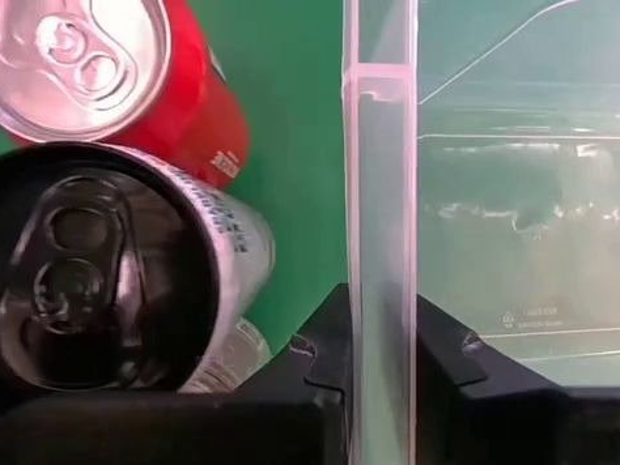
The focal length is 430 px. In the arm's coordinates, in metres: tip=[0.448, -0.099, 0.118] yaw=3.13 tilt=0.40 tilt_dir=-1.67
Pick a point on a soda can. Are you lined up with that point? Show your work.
Soda can: at (93, 71)
Spot straight below the gripper: (349, 278)
Offset right in the image ≈ -0.076 m
Offset up in the image ≈ 0.062 m
Image right, in the arm's axes = (cos(yaw), sin(yaw)) = (cos(3.13), sin(3.13)) = (-1.000, 0.012)
Image up, in the arm's axes = (-sin(yaw), cos(yaw)) = (-0.012, -1.000)
Move = offset right × image right + offset up × image up = -0.076 × (-1.000, 0.012) + 0.062 × (-0.012, -1.000) = (0.075, -0.063) m
Target = tip + move = (0.448, -0.099) + (0.075, -0.063) = (0.523, -0.162) m
Distance to move = √(0.075² + (-0.063)²) = 0.098 m
Lined up (within 0.02 m)? 0.098 ≥ 0.02, so no
